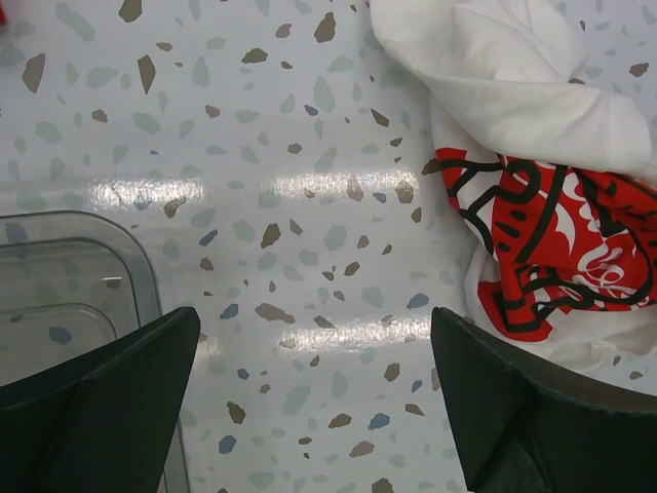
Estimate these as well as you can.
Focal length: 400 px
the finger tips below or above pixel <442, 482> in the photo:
above
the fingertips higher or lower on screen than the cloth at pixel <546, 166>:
lower
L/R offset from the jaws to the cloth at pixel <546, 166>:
6in to the right
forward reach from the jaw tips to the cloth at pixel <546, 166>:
5in
